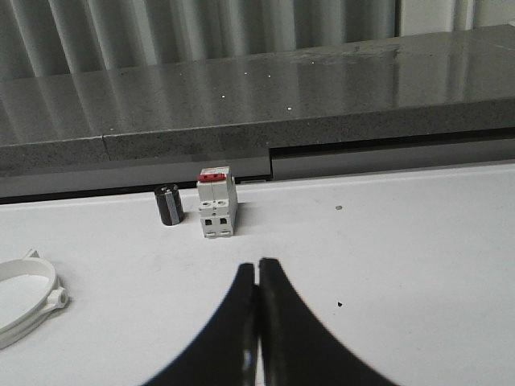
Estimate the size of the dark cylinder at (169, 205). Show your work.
True size ≈ 5.2 cm
Edges: (165, 185), (174, 225)
Apparent size = √((174 − 165)² + (225 − 185)²) = 41 px
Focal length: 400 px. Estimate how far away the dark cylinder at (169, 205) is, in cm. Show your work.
Depth = focal length × true size / apparent size = 400 × 5.2 / 41 = 50.7 cm
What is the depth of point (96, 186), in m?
0.613
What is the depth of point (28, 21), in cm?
104.7
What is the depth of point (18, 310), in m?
0.397
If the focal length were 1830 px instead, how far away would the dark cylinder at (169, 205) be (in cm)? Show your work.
Depth = focal length × true size / apparent size = 1830 × 5.2 / 41 = 232.1 cm
